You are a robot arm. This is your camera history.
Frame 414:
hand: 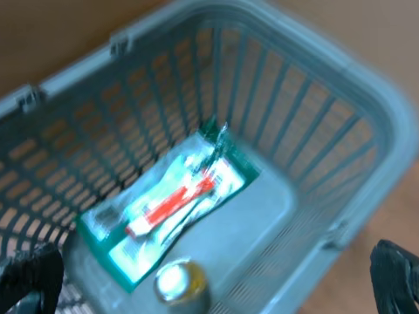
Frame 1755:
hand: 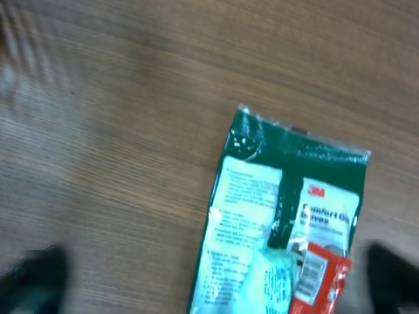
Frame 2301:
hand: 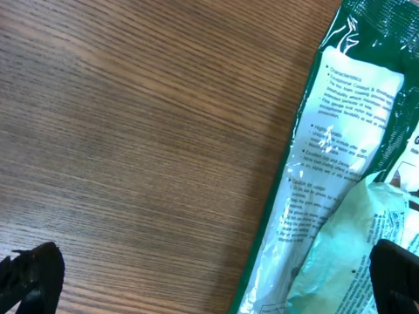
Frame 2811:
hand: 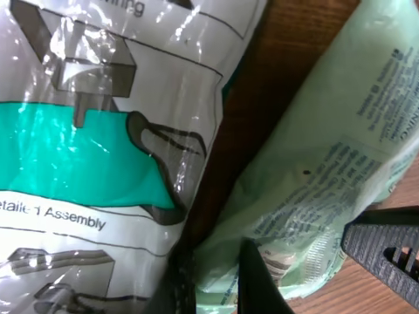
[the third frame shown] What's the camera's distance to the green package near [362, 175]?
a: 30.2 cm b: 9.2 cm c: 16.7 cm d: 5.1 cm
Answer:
c: 16.7 cm
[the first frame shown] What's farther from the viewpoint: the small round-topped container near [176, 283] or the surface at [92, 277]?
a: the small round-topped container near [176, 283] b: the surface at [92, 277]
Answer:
b: the surface at [92, 277]
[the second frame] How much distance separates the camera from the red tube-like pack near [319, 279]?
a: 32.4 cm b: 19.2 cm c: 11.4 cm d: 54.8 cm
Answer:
b: 19.2 cm
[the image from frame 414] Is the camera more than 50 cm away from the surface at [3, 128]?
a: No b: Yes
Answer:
a: No
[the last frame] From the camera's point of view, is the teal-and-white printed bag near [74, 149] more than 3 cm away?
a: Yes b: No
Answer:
a: Yes
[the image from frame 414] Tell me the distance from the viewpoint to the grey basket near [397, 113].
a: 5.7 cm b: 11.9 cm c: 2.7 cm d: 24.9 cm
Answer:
d: 24.9 cm
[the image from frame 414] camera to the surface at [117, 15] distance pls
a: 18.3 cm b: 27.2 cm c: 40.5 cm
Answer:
c: 40.5 cm
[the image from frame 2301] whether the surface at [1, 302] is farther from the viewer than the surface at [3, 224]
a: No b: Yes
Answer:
a: No
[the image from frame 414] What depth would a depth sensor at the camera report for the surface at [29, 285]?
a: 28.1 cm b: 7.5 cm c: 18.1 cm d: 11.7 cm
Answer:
b: 7.5 cm
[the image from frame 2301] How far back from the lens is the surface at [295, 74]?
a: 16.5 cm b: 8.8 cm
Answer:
a: 16.5 cm
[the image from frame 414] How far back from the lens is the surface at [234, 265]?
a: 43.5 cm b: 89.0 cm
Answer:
a: 43.5 cm
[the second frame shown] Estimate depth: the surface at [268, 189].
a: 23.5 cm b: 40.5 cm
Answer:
a: 23.5 cm
